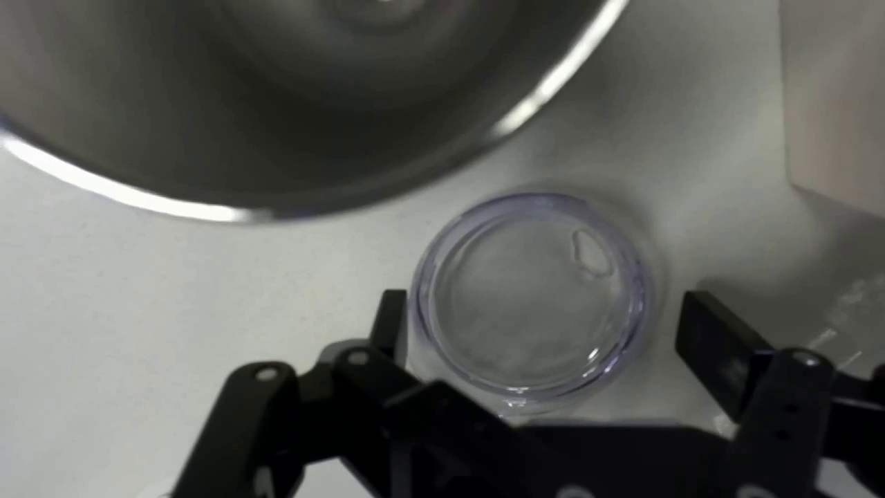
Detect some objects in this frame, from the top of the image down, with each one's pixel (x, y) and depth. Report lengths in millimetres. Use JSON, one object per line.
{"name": "white box", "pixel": [834, 50], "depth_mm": 129}
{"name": "clear plastic object", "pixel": [523, 303], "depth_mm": 177}
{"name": "clear plastic object", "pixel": [852, 335], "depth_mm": 182}

